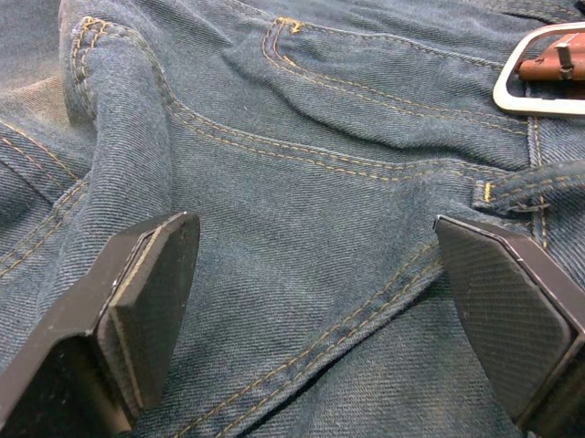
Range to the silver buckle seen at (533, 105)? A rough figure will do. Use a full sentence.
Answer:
Along the camera's viewing axis, the silver buckle seen at (533, 105) is 13cm out.
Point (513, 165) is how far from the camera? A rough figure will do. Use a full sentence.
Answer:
The distance between the camera and point (513, 165) comes out to 12cm.
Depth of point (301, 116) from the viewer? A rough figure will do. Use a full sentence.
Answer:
The distance between the camera and point (301, 116) comes out to 15cm.
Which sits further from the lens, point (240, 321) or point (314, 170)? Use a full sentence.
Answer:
As for point (314, 170) and point (240, 321), the farther away is point (314, 170).
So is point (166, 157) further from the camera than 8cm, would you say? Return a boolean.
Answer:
True
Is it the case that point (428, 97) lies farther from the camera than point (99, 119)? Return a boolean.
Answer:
True
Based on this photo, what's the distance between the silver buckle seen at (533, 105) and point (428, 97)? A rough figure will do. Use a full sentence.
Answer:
The actual distance between the silver buckle seen at (533, 105) and point (428, 97) is close to 4cm.
